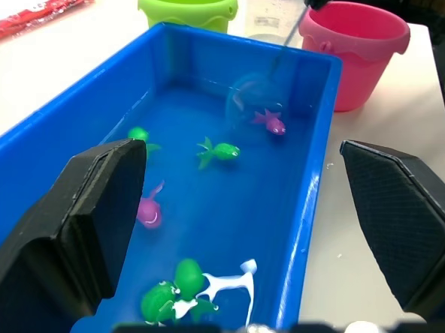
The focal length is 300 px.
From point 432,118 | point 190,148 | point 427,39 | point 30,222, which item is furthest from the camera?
point 427,39

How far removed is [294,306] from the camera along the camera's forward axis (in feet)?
0.399

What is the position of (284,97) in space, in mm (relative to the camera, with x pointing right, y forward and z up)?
(61, 292, 68)

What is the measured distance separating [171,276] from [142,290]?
1.9cm

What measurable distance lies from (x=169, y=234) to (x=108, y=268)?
141 mm

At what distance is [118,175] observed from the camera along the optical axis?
0.233ft

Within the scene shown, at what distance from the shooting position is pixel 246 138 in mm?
278

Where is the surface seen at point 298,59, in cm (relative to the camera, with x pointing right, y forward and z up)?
(7.0, 27.2, 10.0)

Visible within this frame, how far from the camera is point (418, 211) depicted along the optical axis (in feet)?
0.203

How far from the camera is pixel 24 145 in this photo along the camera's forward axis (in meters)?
0.185

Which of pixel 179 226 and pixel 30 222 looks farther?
pixel 179 226

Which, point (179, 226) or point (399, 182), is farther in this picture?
point (179, 226)

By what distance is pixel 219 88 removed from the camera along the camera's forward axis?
1.038 feet

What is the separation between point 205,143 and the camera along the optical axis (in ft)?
0.894

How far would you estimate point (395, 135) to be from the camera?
0.323 m

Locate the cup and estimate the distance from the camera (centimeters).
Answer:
[275,8], 37.5 centimeters

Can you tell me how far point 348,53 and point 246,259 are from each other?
0.714 feet

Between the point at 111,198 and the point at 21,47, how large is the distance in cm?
48.3
